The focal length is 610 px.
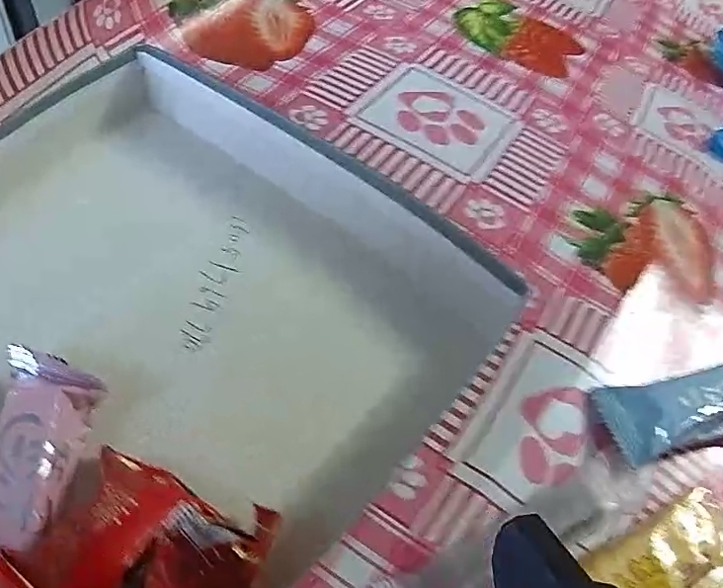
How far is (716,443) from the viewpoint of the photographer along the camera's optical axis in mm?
220

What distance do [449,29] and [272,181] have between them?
0.183 metres

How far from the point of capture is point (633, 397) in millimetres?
214

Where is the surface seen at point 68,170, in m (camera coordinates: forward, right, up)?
(0.248, -0.129, 0.058)

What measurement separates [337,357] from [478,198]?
0.108 meters

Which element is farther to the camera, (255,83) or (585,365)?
(255,83)

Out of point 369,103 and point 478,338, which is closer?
point 478,338

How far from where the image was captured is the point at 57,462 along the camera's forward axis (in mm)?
164

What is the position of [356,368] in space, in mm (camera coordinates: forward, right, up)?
(213, -2, -26)

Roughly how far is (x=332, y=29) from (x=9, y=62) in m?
0.186

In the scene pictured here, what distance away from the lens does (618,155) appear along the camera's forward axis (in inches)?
12.13

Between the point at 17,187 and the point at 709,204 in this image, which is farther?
the point at 709,204

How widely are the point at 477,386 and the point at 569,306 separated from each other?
0.058 meters

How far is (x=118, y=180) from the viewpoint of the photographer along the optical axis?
248 millimetres

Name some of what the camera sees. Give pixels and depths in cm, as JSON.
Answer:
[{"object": "white tray", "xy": [478, 279], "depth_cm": 21.4}]

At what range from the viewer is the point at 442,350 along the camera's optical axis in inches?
8.71

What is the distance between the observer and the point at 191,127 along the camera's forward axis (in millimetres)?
267

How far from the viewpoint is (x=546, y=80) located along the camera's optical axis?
0.338m
